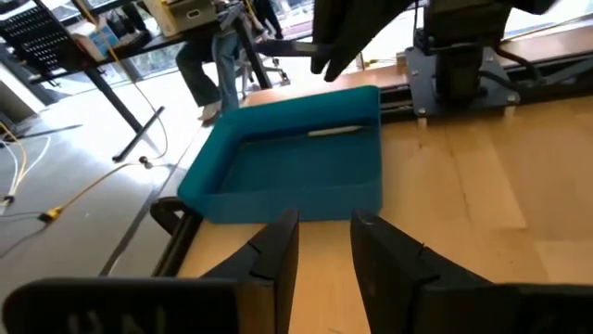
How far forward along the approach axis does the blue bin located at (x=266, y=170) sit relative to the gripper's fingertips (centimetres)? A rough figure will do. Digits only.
33

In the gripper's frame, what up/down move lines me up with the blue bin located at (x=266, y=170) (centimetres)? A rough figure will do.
down: 10

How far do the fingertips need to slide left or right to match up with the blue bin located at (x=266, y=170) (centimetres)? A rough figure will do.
left: 6

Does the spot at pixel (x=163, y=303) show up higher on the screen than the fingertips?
no

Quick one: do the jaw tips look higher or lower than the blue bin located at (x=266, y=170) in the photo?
lower

